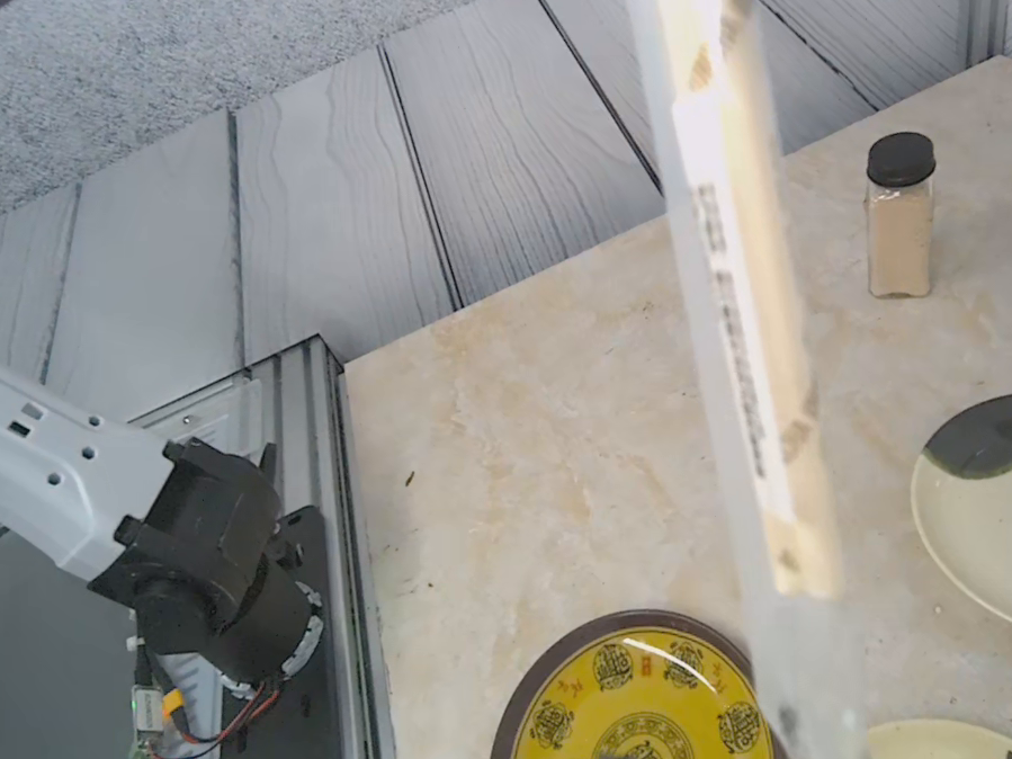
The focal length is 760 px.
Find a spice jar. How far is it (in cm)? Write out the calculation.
Location: (898, 166)
Edges: (897, 297), (902, 132)
Size in pixels = √((902 - 897)² + (297 - 132)²) = 165 px
Real size ≈ 11.1 cm
Distance from the camera = focal length × real size / size in pixels = 760 × 11.1 / 165 = 51.1 cm
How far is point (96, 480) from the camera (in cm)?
36.3
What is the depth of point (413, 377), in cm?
63.5
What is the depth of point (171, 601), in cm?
38.7
